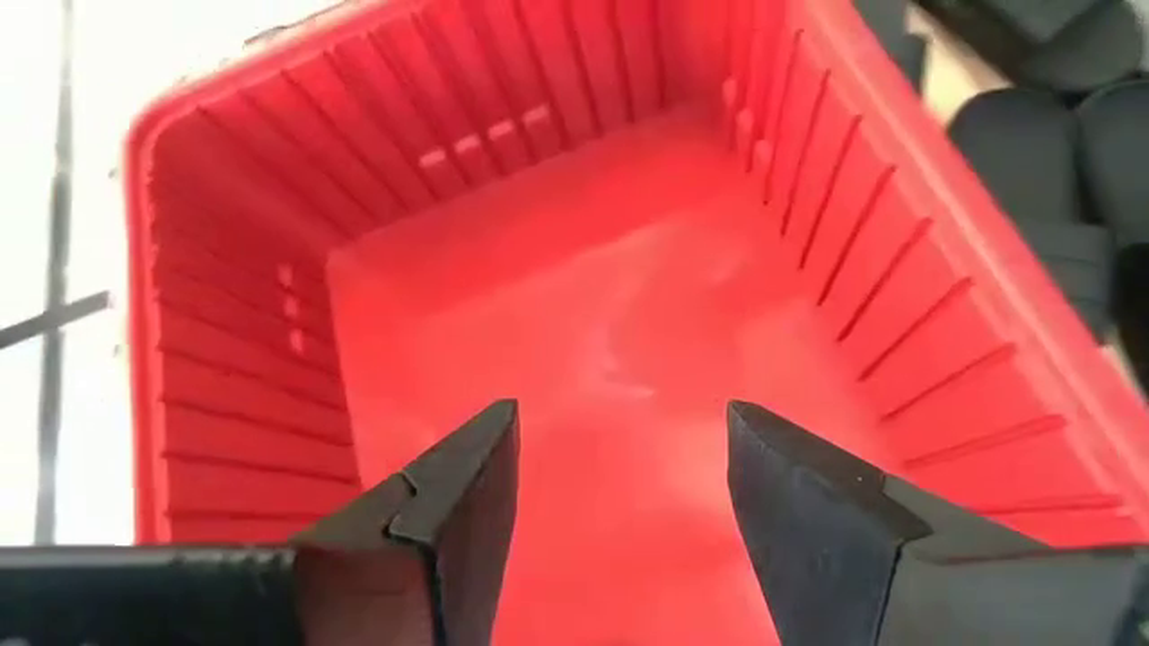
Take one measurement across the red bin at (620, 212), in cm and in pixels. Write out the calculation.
Real size ≈ 46.9 cm
Opposite edges: (131, 323), (1079, 323)
Size in the image = 1079 - 131 = 948 px
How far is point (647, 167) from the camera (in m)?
0.52
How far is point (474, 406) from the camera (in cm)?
47.3
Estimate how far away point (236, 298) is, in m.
0.41
